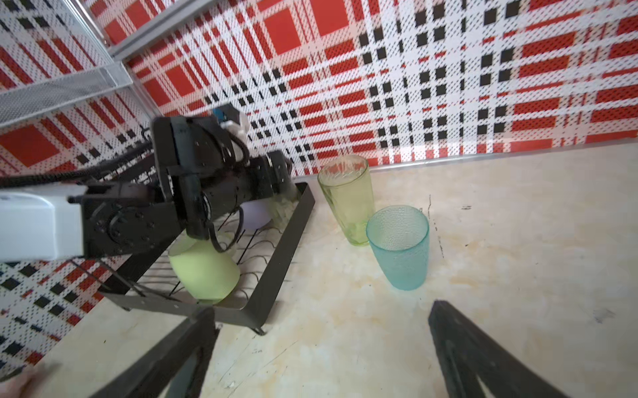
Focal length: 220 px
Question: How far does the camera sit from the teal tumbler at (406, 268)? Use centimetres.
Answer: 28.3 cm

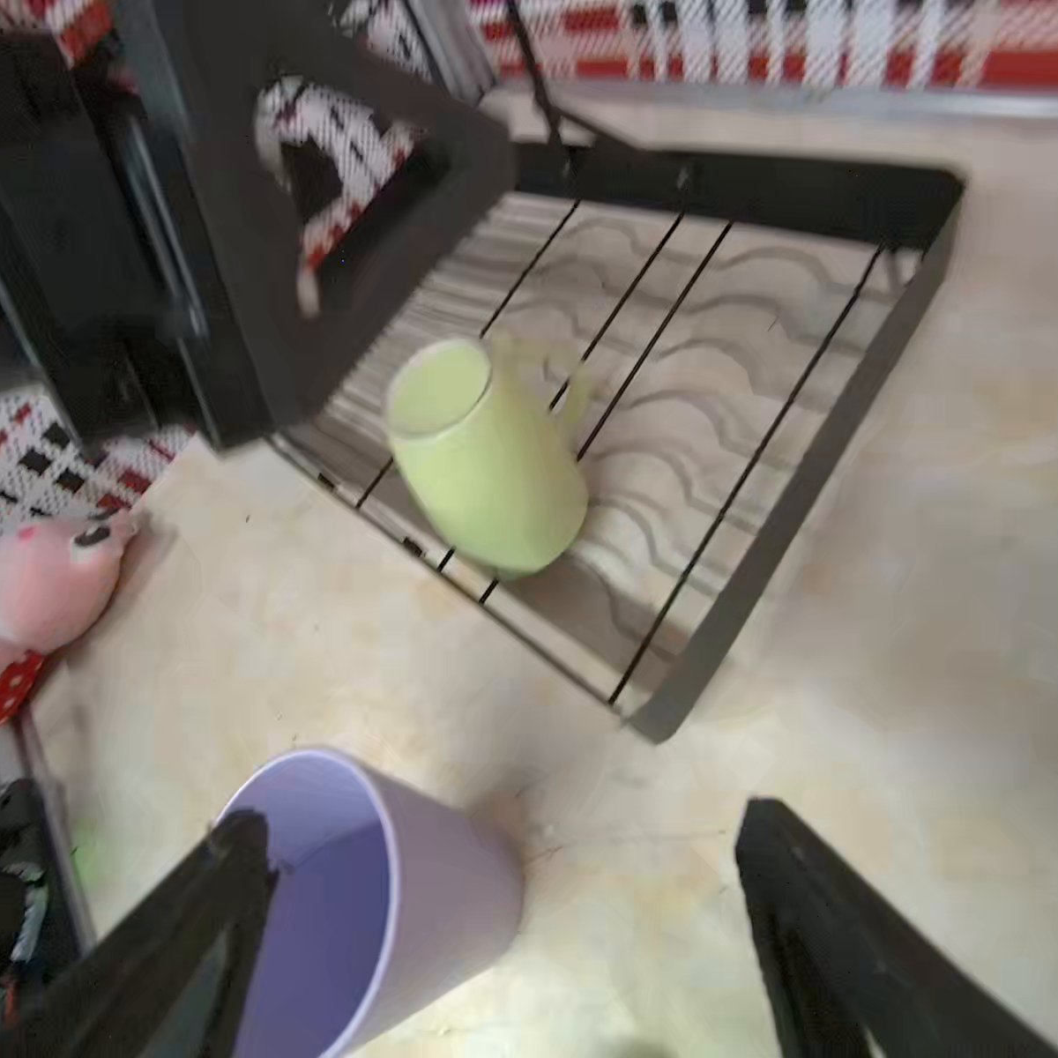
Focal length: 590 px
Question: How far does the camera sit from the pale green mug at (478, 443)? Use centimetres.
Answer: 26.4 cm

